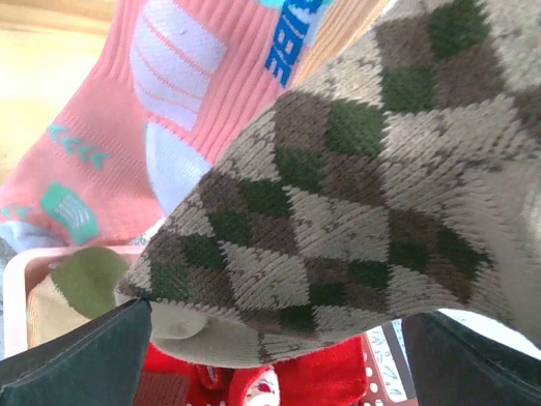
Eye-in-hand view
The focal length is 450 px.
Suppose the picture were reflected as in a mirror. Where would the pink sock at <179, 85> sit relative to the gripper, right or left?
Answer:
right
Cropping away the upper part of the picture bit by bit, which of the argyle sock at <402, 212> or the pink sock at <179, 85> is the last to remain?
Answer:
the argyle sock
With fake shallow focus locked on the nearest part of the scene, which of the argyle sock at <402, 212> or the pink sock at <179, 85> would look crisper?
Answer:
the argyle sock
Which of the argyle sock at <402, 212> or the pink sock at <179, 85> could the wrist camera touch with a shorter straight move?
Answer:
the argyle sock
If this photo were mirrored top-to-bottom, would the pink sock at <179, 85> appear on the right or left of the argyle sock at <402, 212>?
Answer:
left
